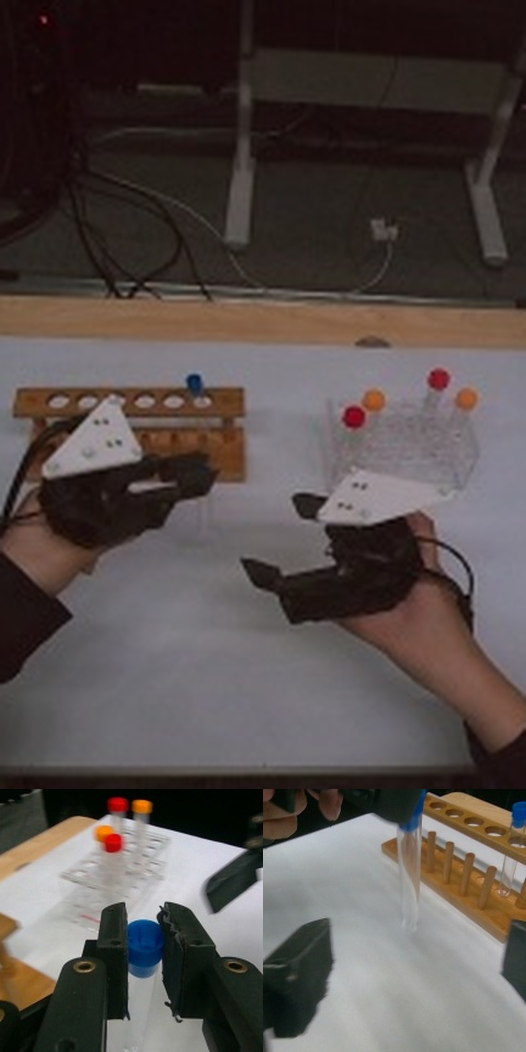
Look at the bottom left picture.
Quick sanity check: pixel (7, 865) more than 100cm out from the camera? No
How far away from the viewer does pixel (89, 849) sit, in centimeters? 49.7cm, roughly.
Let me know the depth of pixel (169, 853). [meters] I'd say 0.497m.
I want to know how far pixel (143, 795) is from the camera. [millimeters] It's 1156mm away.
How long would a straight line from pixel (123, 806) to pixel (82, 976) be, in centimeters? It's about 31.5cm.
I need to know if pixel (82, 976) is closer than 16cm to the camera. Yes
